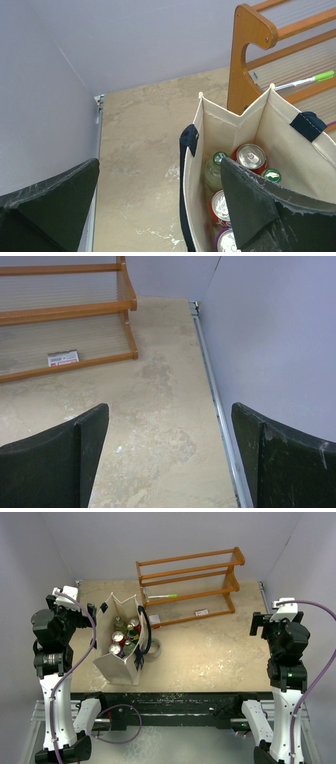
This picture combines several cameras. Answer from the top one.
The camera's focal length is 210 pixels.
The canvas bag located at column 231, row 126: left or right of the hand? I'm going with right.
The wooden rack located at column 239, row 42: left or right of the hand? I'm going with right.
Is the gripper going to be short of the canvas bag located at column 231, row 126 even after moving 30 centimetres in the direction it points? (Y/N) N.
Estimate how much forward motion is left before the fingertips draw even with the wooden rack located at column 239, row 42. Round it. 12 inches or so.
